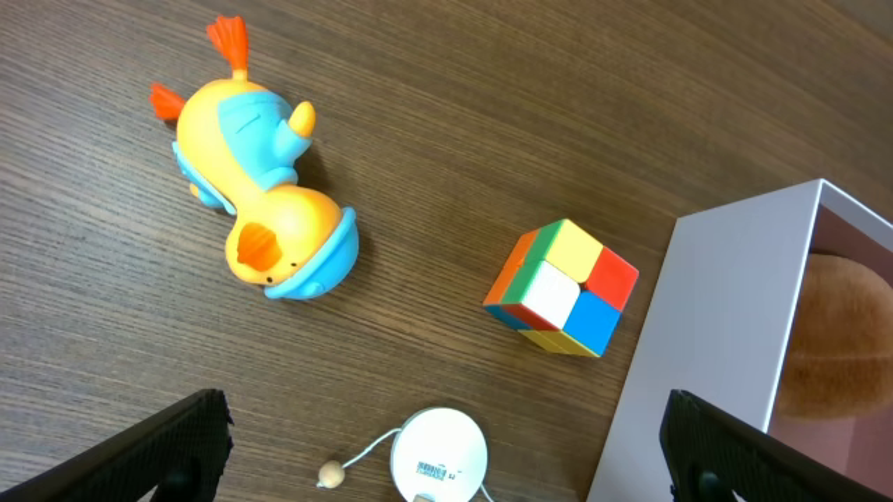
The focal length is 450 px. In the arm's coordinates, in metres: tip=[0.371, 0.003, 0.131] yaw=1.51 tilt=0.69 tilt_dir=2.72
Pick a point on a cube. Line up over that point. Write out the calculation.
Cube: pixel (560, 293)
Going straight down, the gripper lands at: (367, 365)
Gap right in the image ≈ 0.084 m
Gap up in the image ≈ 0.036 m
Image right, in the arm's axes = (cos(yaw), sin(yaw)) = (cos(1.51), sin(1.51)) = (0.061, 0.998)
Image up, in the arm's axes = (-sin(yaw), cos(yaw)) = (-0.998, 0.061)
Move = gap right · image right + gap up · image up = 0.084 · (0.061, 0.998) + 0.036 · (-0.998, 0.061) = (-0.031, 0.086) m
New position = tip + move = (0.371, 0.003) + (-0.031, 0.086) = (0.340, 0.089) m
Length of the move = √((-0.031)² + 0.086²) = 0.091 m
Lined up before the move (within 0.02 m)? 0.091 ≥ 0.02, so no
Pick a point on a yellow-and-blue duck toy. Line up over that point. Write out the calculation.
Yellow-and-blue duck toy: pixel (243, 134)
Going straight down, the gripper lands at: (367, 365)
Gap right in the image ≈ -0.060 m
Gap up in the image ≈ 0.096 m
Image right, in the arm's axes = (cos(yaw), sin(yaw)) = (cos(1.51), sin(1.51)) = (0.061, 0.998)
Image up, in the arm's axes = (-sin(yaw), cos(yaw)) = (-0.998, 0.061)
Move = gap right · image right + gap up · image up = -0.060 · (0.061, 0.998) + 0.096 · (-0.998, 0.061) = (-0.099, -0.054) m
New position = tip + move = (0.371, 0.003) + (-0.099, -0.054) = (0.272, -0.051) m
Length of the move = √((-0.099)² + (-0.054)²) = 0.113 m
Lined up before the move (within 0.02 m)? 0.113 ≥ 0.02, so no
